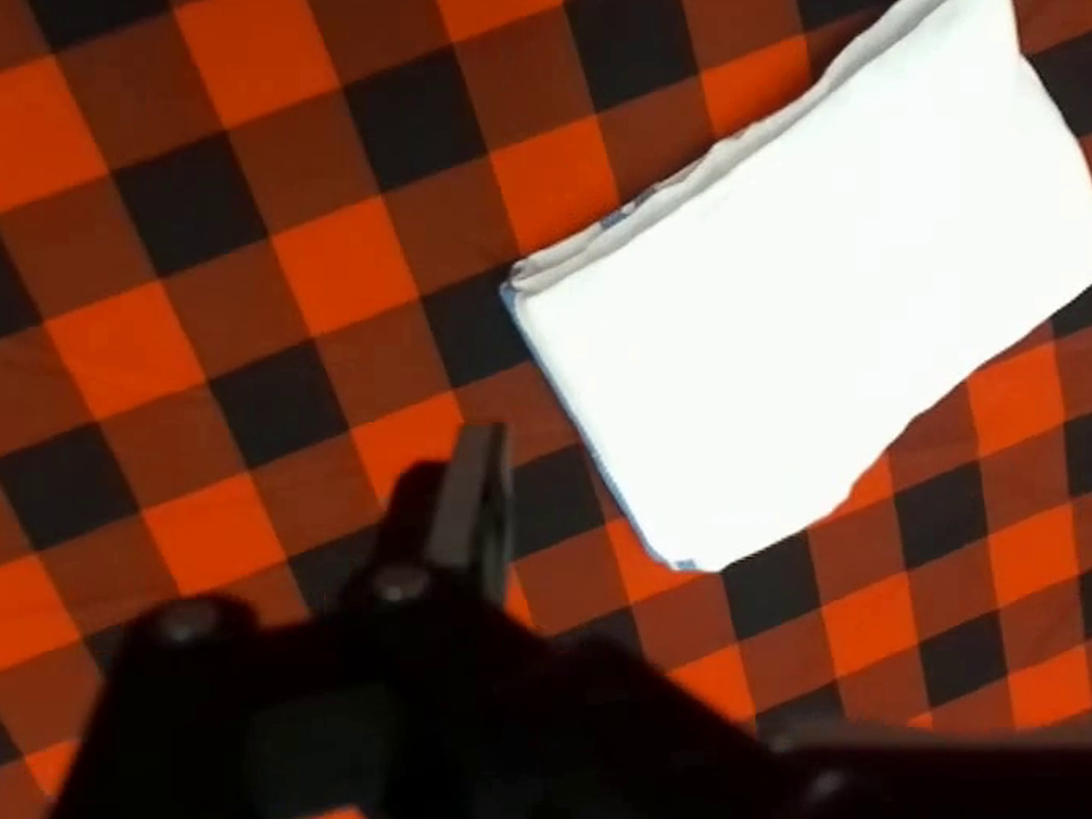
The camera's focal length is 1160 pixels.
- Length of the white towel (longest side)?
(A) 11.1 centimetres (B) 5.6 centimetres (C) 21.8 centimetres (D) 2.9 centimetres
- (C) 21.8 centimetres
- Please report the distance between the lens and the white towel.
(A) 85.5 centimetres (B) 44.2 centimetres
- (B) 44.2 centimetres
